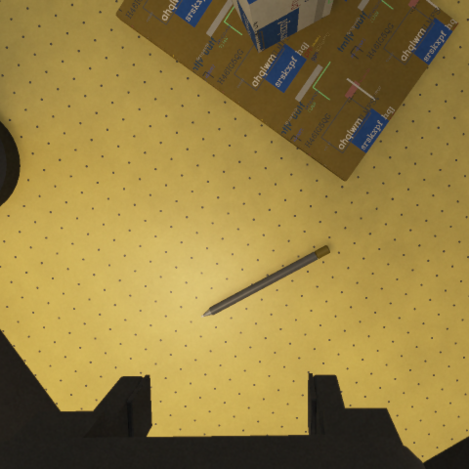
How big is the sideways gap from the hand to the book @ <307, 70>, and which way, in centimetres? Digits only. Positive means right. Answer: 4.0
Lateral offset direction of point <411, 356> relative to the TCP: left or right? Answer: right
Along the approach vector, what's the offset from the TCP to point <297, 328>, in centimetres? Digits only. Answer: 19.7
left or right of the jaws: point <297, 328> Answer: right
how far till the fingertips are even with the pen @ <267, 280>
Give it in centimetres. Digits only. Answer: 19.0
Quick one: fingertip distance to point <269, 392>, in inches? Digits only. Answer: 8.7
